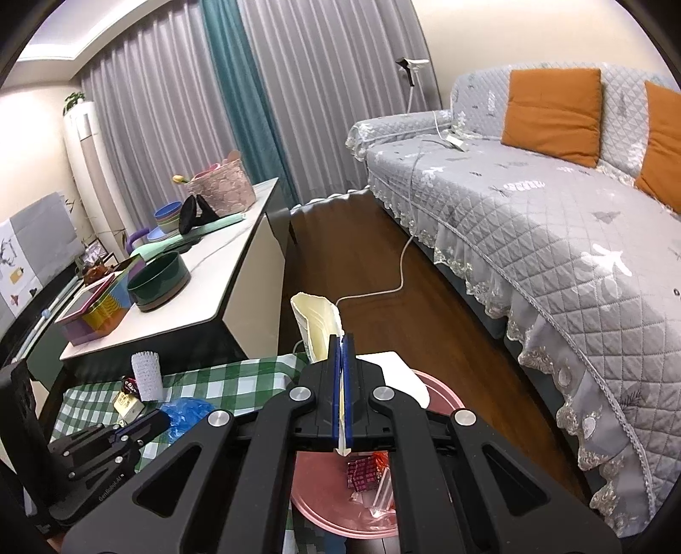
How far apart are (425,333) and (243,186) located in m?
0.764

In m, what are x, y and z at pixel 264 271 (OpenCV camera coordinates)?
(-0.199, -0.021, 0.662)

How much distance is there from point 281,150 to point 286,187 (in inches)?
12.53

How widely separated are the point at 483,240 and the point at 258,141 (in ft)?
6.129

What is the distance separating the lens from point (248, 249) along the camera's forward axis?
0.573 metres

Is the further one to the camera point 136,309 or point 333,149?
point 333,149

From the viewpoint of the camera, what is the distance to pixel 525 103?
0.659 m

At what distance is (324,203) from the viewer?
2104mm

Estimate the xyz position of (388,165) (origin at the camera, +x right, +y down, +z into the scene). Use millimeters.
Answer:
(209, -494, 1039)

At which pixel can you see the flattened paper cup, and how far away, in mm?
[317, 318], 141 mm

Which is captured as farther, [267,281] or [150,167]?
[150,167]

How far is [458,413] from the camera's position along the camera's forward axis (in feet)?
0.218

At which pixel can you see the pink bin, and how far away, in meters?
(447, 399), 0.301 meters

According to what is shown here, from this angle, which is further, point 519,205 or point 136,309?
point 136,309

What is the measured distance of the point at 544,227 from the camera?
32.1 centimetres

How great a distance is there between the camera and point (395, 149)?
1172 mm

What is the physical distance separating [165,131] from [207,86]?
52.6 cm

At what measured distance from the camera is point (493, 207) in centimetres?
44.2

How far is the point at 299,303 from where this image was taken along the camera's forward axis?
152 millimetres
